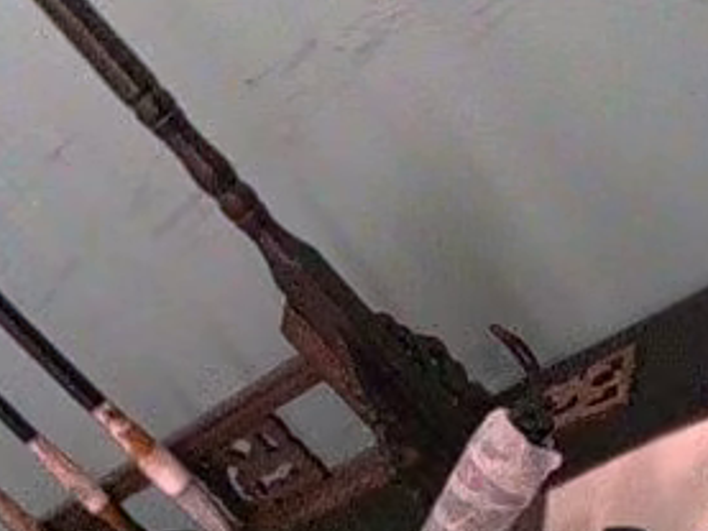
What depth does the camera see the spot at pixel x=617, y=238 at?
Approx. 0.428 meters.
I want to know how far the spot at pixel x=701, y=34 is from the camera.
Approx. 0.374 meters.
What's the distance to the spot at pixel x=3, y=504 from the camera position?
Approx. 0.421 meters.
